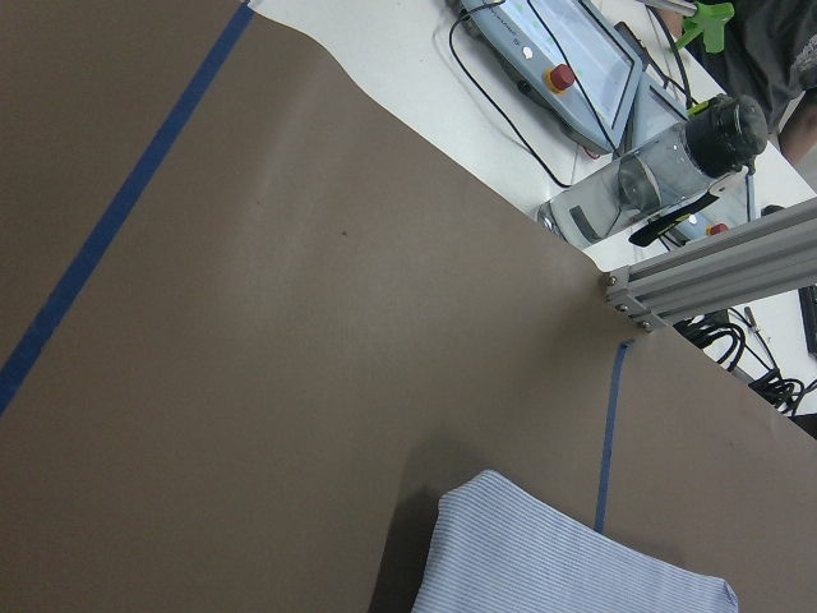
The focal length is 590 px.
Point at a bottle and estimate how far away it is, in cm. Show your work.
Pixel: (670, 171)
Edges: (639, 148), (674, 205)
Size in the image = √((674 - 639)² + (205 - 148)²) = 67 px
Actual size ≈ 6.5 cm
Distance from the camera = focal length · actual size / size in the image = 590 · 6.5 / 67 = 57.2 cm
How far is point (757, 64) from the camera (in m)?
1.27
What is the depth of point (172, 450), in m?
0.29
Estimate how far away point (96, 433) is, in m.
0.28
